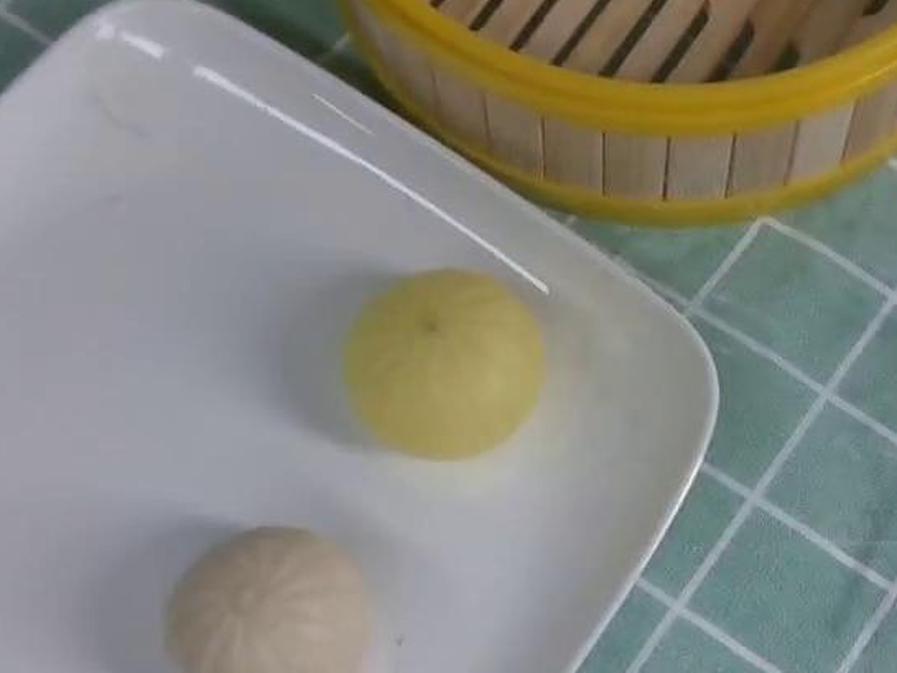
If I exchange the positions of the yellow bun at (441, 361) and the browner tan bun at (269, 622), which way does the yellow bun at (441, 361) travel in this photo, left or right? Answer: left
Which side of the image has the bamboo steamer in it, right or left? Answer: right
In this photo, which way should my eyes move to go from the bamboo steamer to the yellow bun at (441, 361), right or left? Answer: left
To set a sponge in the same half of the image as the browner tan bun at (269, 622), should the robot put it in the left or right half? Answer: left
